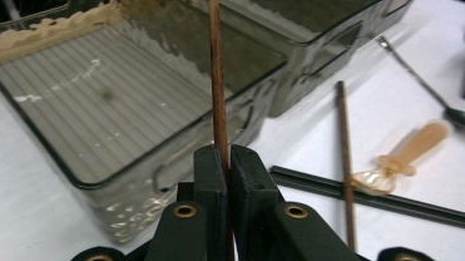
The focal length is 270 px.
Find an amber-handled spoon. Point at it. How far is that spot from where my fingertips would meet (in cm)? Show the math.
Where the fingertips would meet: pixel (222, 168), depth ~ 11.4 cm
Amber-handled spoon: pixel (374, 182), depth ~ 21.7 cm
Forward = object depth - fingertip depth = 21.7 - 11.4 = 10.3 cm
Right of the fingertips ~ 13.1 cm
Down from the fingertips ~ 1.8 cm
Straight-line distance = sqrt(forward**2 + right**2 + down**2) = sqrt(10.3**2 + 13.1**2 + 1.8**2) = 16.8 cm
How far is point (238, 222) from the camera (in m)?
0.082
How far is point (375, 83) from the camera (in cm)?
30.0
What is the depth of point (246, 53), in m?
0.207
